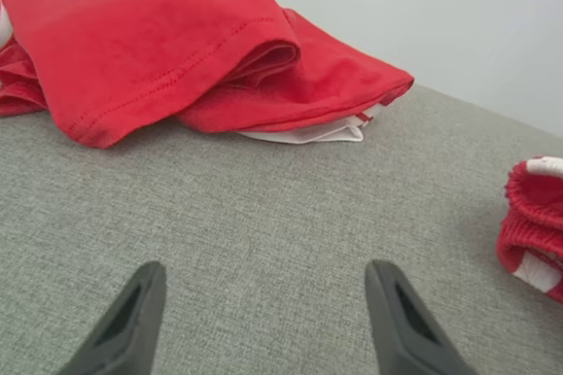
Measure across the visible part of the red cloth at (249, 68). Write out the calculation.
Actual size ≈ 20.5 cm
Edge pixels: (6, 47), (410, 83)
Apparent size = √((410 − 6)² + (83 − 47)²) = 406 px
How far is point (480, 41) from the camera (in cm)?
53.5
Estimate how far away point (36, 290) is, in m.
0.169
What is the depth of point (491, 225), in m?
0.245
